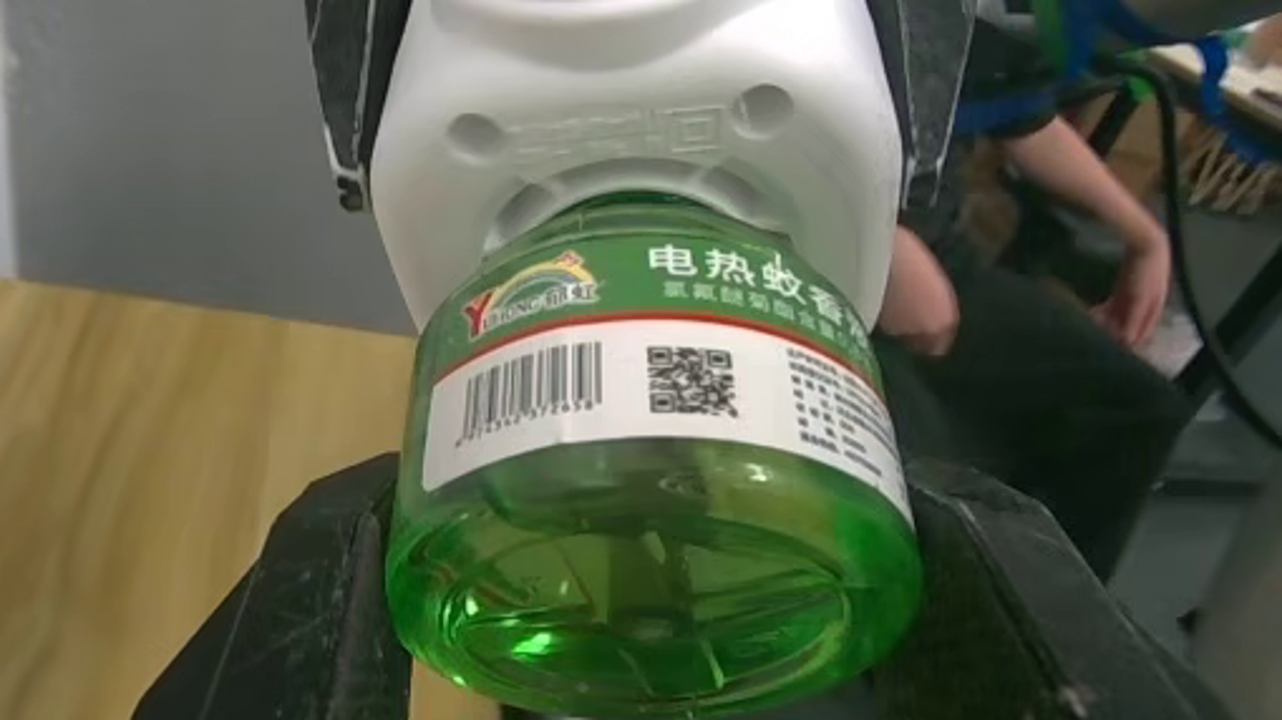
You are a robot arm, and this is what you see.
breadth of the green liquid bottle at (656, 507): 3.8 cm
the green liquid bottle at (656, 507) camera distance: 6.5 cm
